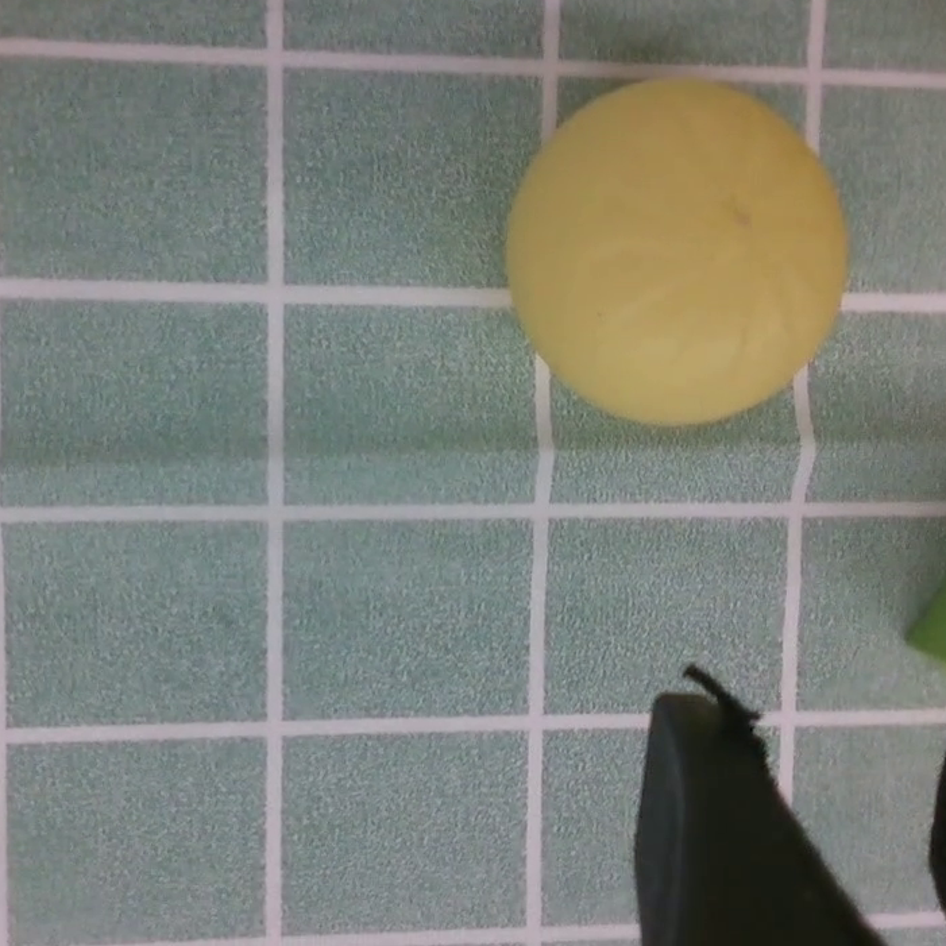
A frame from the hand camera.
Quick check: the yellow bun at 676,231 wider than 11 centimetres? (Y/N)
N
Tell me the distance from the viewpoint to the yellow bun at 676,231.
It's roughly 18.6 centimetres from the lens.
